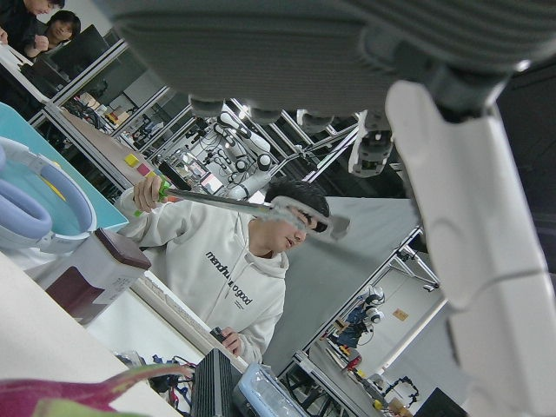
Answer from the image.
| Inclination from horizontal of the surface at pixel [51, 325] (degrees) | 0 |
